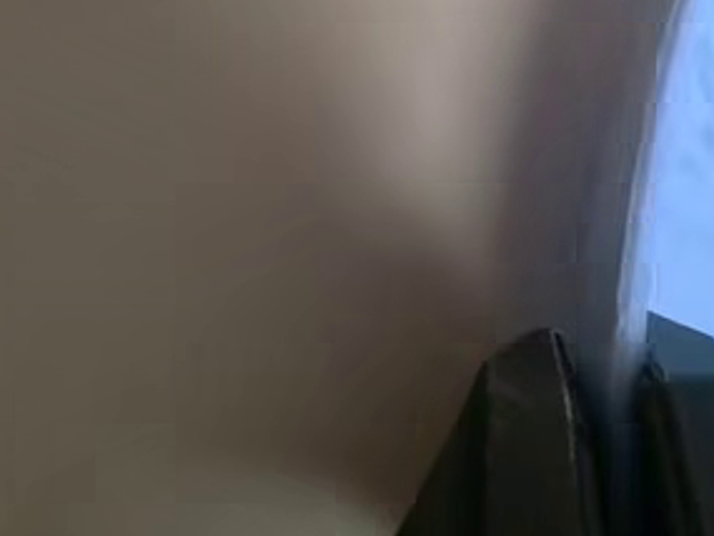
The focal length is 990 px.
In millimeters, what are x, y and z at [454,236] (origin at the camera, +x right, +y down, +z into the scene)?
(10, -3, 104)

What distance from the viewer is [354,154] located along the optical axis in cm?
10.0

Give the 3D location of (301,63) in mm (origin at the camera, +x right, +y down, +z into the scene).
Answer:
(-5, -20, 98)

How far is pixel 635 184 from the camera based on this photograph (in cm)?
8.8

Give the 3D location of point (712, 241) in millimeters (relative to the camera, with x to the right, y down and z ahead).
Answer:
(40, -3, 107)

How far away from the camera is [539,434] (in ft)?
0.23

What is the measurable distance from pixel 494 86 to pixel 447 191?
0.045 ft

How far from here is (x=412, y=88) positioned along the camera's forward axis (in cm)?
10.3

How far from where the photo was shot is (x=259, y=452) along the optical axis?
90mm

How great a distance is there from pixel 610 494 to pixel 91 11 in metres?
0.06

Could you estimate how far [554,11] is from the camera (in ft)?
0.37

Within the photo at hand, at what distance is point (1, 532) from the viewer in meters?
0.08

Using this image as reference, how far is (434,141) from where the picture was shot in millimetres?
104

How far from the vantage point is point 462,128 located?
0.11 m
